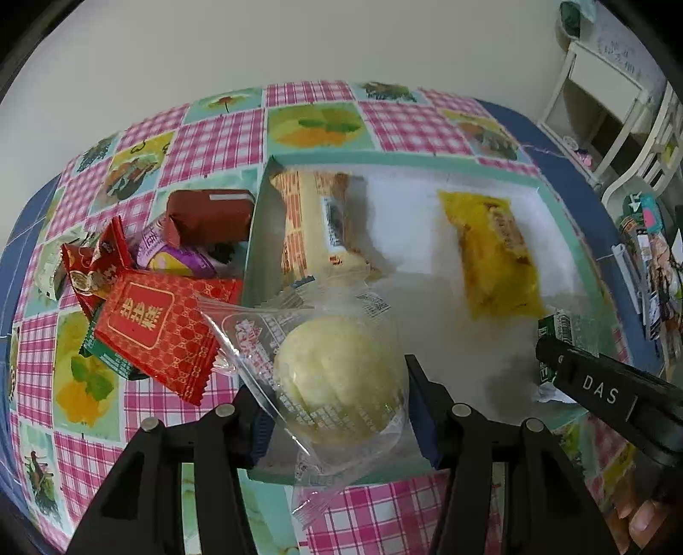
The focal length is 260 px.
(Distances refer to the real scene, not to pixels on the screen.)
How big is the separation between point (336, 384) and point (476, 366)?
11.5cm

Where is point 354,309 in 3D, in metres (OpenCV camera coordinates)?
(0.006, 0.007, 0.107)

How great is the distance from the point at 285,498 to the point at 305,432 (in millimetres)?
76

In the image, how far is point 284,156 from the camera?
0.647 ft

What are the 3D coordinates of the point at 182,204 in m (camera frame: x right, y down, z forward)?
(-0.104, -0.059, 0.143)

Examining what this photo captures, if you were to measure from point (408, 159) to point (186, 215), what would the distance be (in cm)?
18.7

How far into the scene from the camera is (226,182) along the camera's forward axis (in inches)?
8.66

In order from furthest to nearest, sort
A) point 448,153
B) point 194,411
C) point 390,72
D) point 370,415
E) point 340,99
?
point 390,72 > point 340,99 > point 448,153 > point 194,411 > point 370,415

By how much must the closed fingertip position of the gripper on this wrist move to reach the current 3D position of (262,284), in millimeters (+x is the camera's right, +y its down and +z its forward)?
(-48, -40, 25)

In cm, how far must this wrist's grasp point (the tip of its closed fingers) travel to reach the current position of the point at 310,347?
4.3

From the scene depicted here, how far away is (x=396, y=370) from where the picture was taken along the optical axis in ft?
0.32

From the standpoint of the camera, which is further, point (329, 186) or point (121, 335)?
point (329, 186)

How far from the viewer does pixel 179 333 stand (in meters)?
0.10

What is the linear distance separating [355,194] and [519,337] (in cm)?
17.7

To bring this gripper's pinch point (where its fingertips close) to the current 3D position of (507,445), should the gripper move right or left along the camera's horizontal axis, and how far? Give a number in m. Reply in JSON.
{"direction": "right", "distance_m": 0.053}

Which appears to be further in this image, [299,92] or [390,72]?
[390,72]

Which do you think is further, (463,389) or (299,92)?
(299,92)

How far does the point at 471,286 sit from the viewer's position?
0.551 feet

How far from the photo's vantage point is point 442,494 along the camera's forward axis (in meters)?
0.12

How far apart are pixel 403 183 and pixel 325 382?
7.83 inches

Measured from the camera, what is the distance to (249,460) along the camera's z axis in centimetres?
6.5

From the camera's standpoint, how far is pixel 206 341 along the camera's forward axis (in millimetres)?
104

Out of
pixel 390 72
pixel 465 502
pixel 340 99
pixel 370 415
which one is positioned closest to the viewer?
pixel 465 502

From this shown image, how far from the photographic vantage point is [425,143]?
10.14 inches

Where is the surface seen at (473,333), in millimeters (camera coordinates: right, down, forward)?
(92, 28, 164)

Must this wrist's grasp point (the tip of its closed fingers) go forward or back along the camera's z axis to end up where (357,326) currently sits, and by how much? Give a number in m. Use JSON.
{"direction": "back", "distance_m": 0.030}

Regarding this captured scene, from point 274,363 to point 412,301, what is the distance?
0.364 feet
